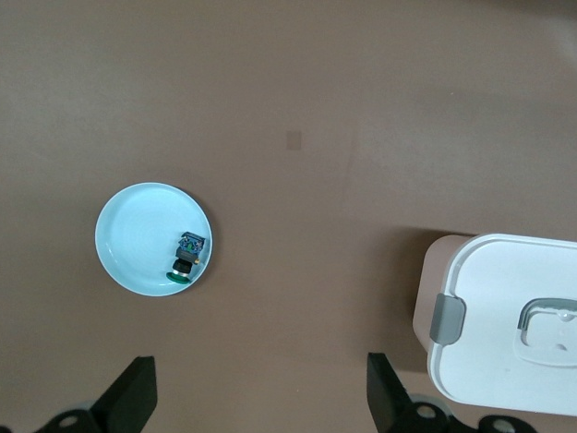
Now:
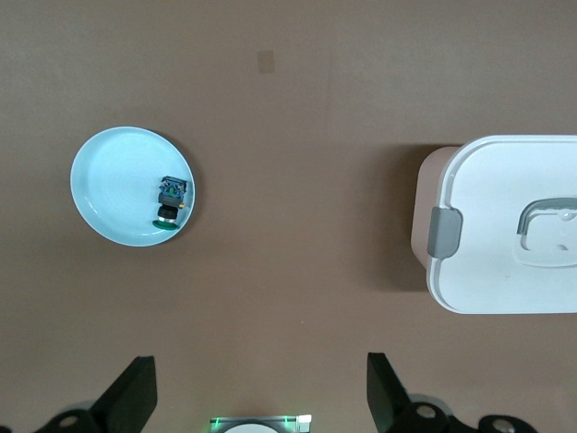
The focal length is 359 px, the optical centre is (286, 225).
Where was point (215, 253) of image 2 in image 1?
[221, 310]
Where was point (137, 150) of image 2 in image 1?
[163, 205]
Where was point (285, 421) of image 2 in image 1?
out of view
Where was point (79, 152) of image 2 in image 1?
[110, 201]
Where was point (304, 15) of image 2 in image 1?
[332, 105]
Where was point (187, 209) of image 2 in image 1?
[201, 265]
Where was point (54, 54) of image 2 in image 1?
[104, 113]
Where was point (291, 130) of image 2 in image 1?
[309, 203]
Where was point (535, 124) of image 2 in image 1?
[536, 222]
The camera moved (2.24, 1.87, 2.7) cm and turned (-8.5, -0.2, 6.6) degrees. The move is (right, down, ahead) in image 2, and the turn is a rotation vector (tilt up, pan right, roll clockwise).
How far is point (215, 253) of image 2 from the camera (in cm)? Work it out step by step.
In image 1: (221, 310)
Lens distortion: small
Corrected for the turn = (221, 310) rotated by (8.5, 0.2, -6.6) degrees = (231, 262)
Shift in x = 231 - 215 = 16 px
Pixels from centre = 231 - 286 = -55 px
Depth = (focal length · move right - pixels from centre · move ahead) / shift = (359 · 2.24 - (-55) · 2.7) / 16 = (804.16 - (-148.5)) / 16 = 952.66 / 16 = 59.5 cm
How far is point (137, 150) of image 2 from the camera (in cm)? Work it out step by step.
In image 1: (163, 205)
Lens distortion: small
Corrected for the turn = (163, 205) rotated by (8.5, 0.2, -6.6) degrees = (158, 165)
Shift in x = 158 - 137 = 21 px
Pixels from centre = 158 - 286 = -128 px
Depth = (focal length · move right - pixels from centre · move ahead) / shift = (359 · 2.24 - (-128) · 2.7) / 21 = (804.16 - (-345.6)) / 21 = 1149.76 / 21 = 54.8 cm
